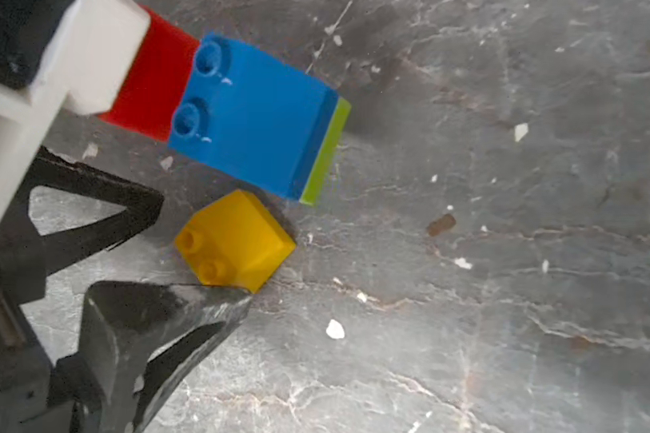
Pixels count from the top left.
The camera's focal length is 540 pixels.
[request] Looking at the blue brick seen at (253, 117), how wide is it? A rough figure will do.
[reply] About 43 mm, judging by the image.
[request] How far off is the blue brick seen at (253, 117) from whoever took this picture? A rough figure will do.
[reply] Estimated at 155 mm.
